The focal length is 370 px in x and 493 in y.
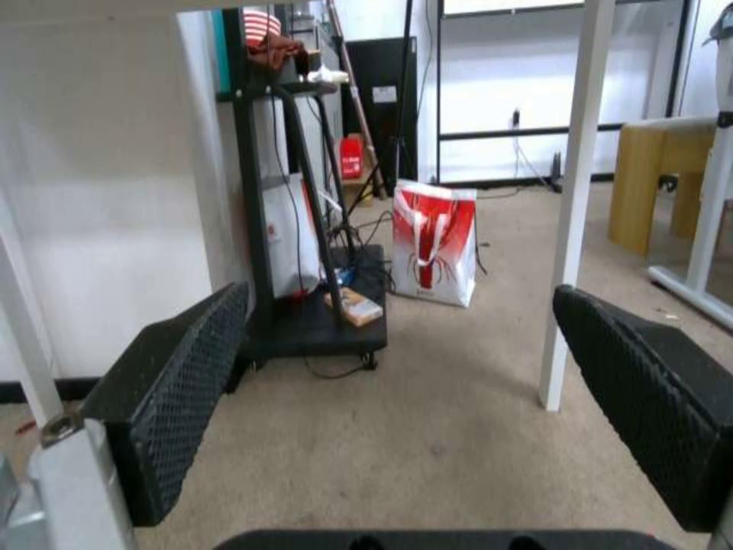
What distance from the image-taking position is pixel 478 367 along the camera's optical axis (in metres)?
1.017

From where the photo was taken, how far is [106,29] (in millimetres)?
757

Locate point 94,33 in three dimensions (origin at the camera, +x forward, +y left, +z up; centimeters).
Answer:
(75.9, 56.8, 38.3)

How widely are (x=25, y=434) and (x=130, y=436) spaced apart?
46.81 inches

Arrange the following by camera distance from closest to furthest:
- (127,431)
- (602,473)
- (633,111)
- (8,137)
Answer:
(127,431) < (602,473) < (8,137) < (633,111)

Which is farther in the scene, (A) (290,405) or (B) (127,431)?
(A) (290,405)

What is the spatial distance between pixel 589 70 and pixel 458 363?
61.1 centimetres

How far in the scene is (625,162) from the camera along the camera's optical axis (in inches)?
66.28

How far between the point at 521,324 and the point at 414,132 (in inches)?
71.93

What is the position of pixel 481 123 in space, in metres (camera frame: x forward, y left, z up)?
(2.832, -0.865, 0.895)

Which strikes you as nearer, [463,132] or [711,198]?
[711,198]

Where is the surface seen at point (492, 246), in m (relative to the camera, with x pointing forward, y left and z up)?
(1.817, -0.609, 0.120)

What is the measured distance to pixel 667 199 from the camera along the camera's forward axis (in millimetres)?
2267

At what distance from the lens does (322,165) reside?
1.730m

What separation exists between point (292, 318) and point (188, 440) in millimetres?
1057

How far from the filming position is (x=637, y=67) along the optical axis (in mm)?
2690

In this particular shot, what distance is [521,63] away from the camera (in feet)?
8.891

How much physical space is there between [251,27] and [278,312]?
0.597 m

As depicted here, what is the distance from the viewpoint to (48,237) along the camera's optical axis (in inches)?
34.73

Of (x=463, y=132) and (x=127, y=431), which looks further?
(x=463, y=132)

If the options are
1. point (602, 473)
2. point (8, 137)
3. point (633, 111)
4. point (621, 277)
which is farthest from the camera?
point (633, 111)

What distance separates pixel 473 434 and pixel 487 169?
2374 mm

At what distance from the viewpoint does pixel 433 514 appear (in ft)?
2.174
